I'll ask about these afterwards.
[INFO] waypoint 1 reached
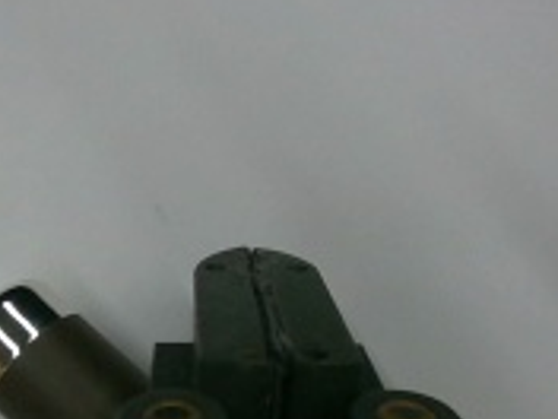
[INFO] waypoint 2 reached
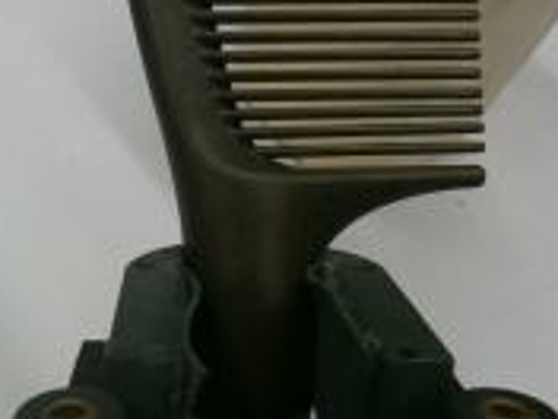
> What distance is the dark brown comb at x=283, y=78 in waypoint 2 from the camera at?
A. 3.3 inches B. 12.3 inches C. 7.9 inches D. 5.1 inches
A
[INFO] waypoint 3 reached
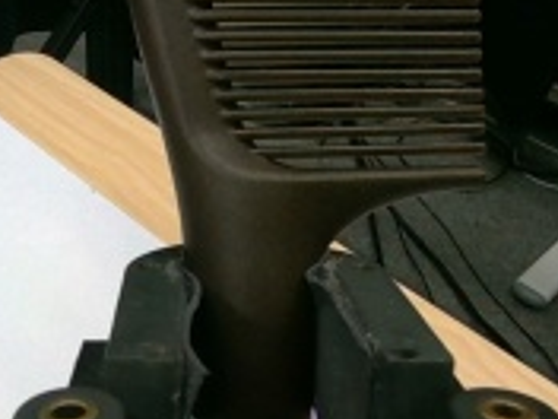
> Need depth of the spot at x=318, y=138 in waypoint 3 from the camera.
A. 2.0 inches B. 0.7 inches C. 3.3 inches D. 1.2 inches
C
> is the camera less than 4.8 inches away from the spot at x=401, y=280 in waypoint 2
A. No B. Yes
A
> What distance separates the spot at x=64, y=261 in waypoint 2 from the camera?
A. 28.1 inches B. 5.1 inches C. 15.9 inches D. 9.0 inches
D
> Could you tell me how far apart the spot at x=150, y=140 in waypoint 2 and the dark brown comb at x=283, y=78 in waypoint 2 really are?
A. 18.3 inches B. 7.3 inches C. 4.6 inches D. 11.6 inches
B
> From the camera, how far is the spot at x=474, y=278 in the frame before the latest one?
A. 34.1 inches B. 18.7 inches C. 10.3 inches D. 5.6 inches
C
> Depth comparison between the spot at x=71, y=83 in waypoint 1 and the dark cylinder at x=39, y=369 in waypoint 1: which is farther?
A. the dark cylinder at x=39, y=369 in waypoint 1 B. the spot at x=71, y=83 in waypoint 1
B
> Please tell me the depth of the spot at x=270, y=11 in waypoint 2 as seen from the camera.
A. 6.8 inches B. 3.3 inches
B
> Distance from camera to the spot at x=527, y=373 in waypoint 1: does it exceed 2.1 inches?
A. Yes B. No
A
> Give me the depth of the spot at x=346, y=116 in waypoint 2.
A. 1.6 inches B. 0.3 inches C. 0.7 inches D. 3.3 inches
D
